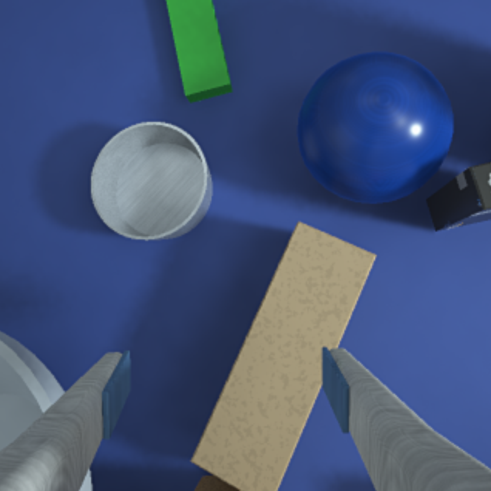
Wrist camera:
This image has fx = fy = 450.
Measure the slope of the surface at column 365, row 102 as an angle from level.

around 11 deg

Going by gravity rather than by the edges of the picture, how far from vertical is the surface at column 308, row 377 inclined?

around 90 deg

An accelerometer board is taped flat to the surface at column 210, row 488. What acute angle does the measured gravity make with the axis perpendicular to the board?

around 90 deg

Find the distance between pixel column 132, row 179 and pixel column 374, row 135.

around 148 mm

